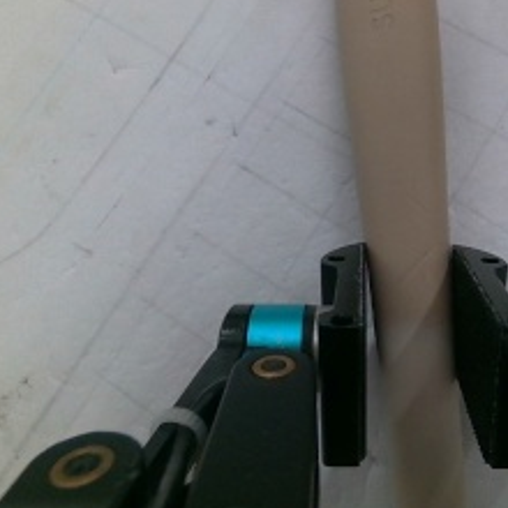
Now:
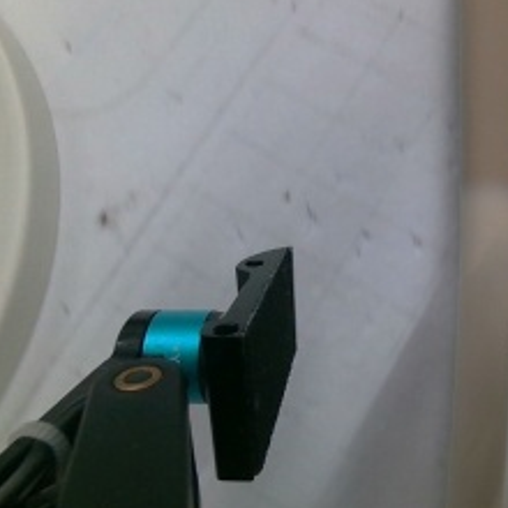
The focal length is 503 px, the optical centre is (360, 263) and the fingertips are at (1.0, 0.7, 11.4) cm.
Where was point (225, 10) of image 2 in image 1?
[149, 135]
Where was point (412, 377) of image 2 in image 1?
out of view
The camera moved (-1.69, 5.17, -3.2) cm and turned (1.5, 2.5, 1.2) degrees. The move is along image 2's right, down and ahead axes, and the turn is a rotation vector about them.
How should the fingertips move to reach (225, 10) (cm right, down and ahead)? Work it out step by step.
In image 1: (149, 135)
Lens distortion: small
Without the rotation = (149, 135) rotated by (-1.5, -2.5, -1.2) degrees = (122, 151)
Shift in y = 151 − 10 = 141 px
Pixels from centre = 151 − 263 = -112 px
Depth = (focal length × move down − pixels from centre × move ahead) ÷ shift = (503 × 5.17 − (-112) × (-3.2)) ÷ 141 = (2600.51 − 358.4) ÷ 141 = 2242.11 ÷ 141 = 15.9 cm
Right of the camera = (x − centre x) × depth ÷ focal length = (225 − 360) × 15.9 ÷ 503 = -4.3 cm
Down from the camera = (y − centre y) × depth ÷ focal length = (10 − 263) × 15.9 ÷ 503 = -8.0 cm
Offset = (right, down, depth) − fingertips = (-4.3, -8.0, 15.9) − (1.0, 0.7, 11.4) = (-5.3, -8.7, 4.5) cm
If I closed now, would that point be between the fingertips? no
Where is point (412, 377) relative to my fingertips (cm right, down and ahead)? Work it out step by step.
In image 1: out of view, so can't triangulate
Estimated depth ≈ 13.3 cm
Right of the camera = (x − centre x) × depth ÷ focal length = (412 − 360) × 13.3 ÷ 503 = 1.4 cm
Down from the camera = (y − centre y) × depth ÷ focal length = (377 − 263) × 13.3 ÷ 503 = 3.0 cm
Offset = (right, down, depth) − fingertips = (1.4, 3.0, 13.3) − (1.0, 0.7, 11.4) = (0.4, 2.3, 1.9) cm
If I closed now, would that point be between the fingertips? no
